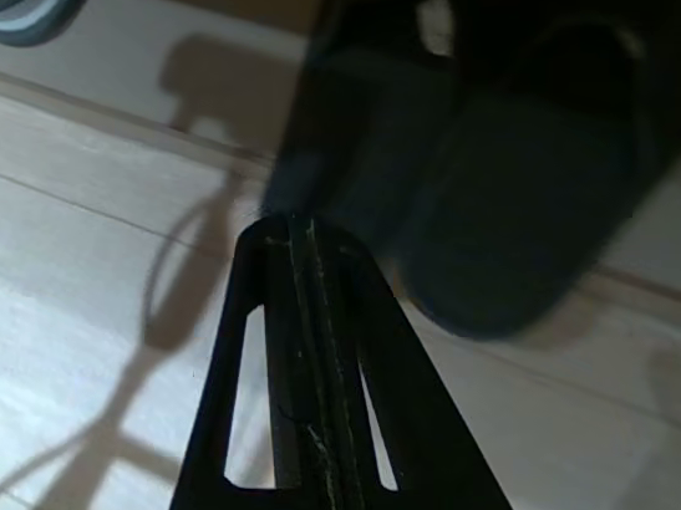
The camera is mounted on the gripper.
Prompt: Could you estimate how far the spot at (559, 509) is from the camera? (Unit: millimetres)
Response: 459mm

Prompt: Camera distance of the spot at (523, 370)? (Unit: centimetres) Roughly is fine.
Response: 47cm

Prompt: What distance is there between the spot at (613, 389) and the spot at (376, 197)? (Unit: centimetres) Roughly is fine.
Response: 18cm

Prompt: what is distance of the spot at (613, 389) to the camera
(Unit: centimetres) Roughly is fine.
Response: 47cm

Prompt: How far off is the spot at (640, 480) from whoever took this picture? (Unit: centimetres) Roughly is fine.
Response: 46cm

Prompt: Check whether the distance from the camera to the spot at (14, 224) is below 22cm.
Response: no

